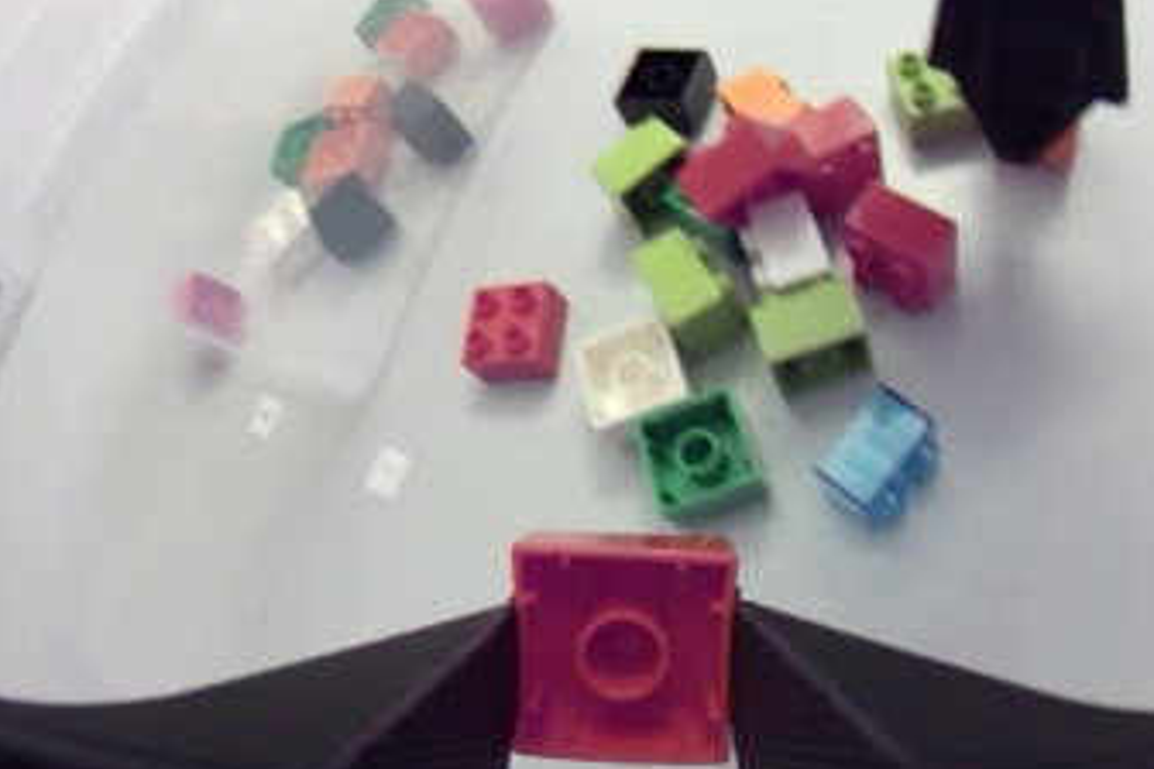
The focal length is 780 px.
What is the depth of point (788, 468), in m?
0.241
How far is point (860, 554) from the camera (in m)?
0.224
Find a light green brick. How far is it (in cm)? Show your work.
Position in the image: (695, 296)
Edge pixels: (663, 236), (720, 349)
Size in the image = √((720 − 663)² + (349 − 236)²) = 127 px
True size ≈ 4.1 cm
Distance from the camera = focal length × true size / size in the image = 780 × 4.1 / 127 = 25.2 cm
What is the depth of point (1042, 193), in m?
0.238
